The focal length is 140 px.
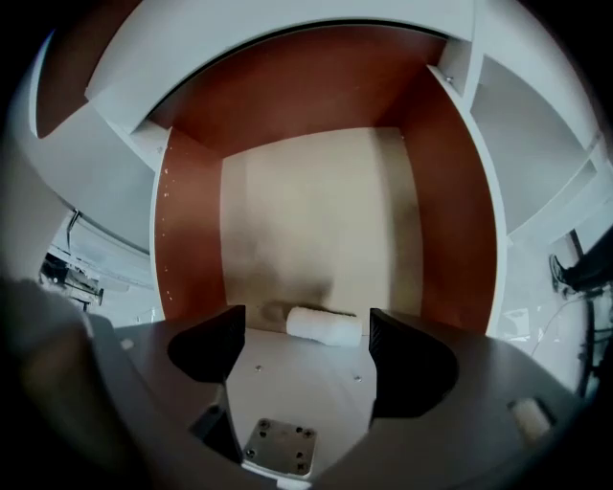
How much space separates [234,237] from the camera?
18.0 cm

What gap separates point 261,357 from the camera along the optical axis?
14.0 cm

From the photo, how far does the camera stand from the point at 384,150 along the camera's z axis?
0.140 meters

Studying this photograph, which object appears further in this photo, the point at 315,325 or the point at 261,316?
the point at 261,316

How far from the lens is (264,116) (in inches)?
4.88

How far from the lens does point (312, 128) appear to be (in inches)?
5.80

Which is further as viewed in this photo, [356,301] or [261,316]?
[261,316]

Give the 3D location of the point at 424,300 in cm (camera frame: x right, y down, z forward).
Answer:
(13.0, 6.8, 12.8)

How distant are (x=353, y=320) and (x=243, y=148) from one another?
0.833 ft

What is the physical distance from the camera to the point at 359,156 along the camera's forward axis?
146mm

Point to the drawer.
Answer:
(192, 231)

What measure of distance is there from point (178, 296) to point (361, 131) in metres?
0.283

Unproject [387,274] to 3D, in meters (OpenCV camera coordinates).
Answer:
(0.087, 0.039, 0.144)

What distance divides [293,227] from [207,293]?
0.465 ft

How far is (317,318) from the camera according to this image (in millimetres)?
145

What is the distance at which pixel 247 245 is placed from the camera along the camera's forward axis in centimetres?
17.7

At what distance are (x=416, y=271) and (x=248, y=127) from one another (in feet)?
0.822
